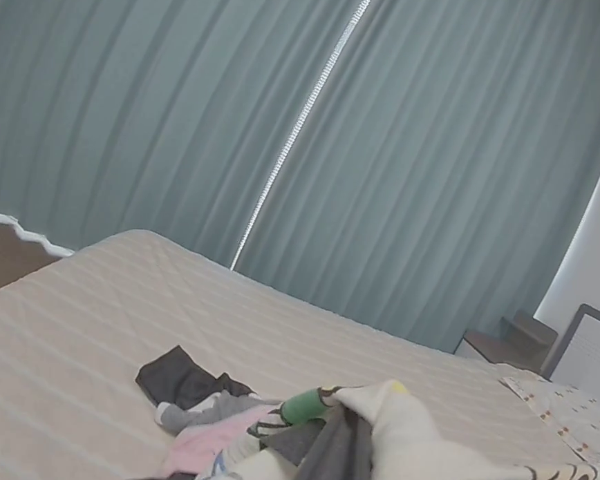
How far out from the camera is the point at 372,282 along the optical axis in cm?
165.9

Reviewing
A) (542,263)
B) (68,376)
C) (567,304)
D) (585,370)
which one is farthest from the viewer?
(542,263)

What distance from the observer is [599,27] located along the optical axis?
139.3 centimetres

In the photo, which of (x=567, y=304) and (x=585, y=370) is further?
(x=567, y=304)

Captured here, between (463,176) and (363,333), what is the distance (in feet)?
2.937

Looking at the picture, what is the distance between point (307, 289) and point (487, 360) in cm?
96.7

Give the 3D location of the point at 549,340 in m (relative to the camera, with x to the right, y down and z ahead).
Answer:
(1.255, 0.547, 1.531)

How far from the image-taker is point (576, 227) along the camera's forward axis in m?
1.643

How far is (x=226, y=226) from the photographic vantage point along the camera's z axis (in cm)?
157.3

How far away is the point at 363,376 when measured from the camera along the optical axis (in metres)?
0.959

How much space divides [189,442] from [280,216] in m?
1.204

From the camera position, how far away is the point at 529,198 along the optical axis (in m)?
1.606

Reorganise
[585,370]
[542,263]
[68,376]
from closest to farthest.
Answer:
1. [68,376]
2. [585,370]
3. [542,263]

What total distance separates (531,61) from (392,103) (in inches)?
32.26

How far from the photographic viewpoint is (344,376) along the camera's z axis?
0.928 m

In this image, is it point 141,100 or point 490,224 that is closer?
point 141,100

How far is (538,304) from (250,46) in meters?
2.017

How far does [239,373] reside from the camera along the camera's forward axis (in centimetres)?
75.2

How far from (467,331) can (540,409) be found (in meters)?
0.739

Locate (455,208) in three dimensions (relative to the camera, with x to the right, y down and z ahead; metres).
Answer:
(0.739, -0.149, 1.601)

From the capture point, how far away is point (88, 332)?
65.1 cm

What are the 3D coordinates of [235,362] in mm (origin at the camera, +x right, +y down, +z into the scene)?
(-147, 269, 785)

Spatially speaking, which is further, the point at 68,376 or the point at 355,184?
the point at 355,184
